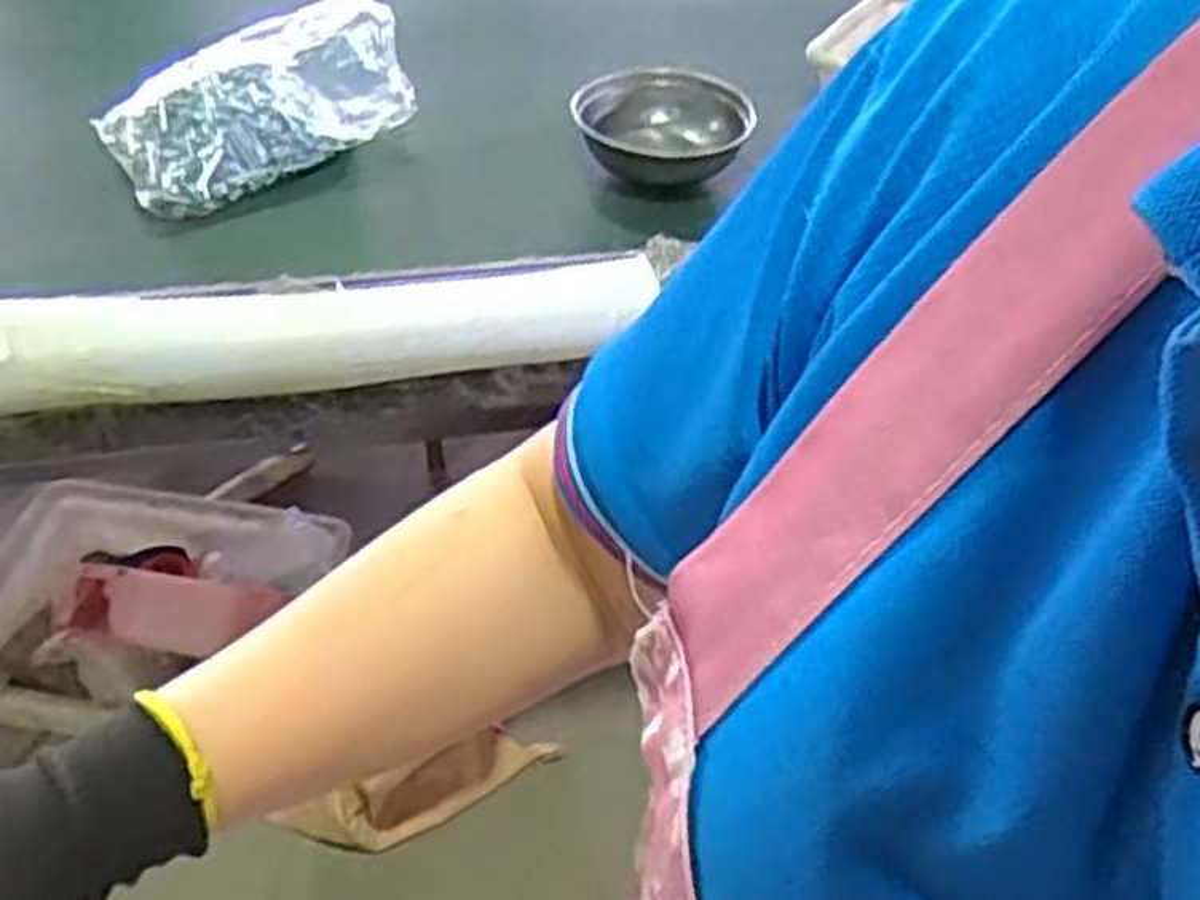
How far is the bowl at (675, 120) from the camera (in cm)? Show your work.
Edges: (570, 117), (758, 117)
True size ~ 16.4 cm
Size in the image = 758 - 570 = 188 px
Focal length ~ 1200 px
Depth = focal length * true size / size in the image = 1200 * 16.4 / 188 = 104.7 cm
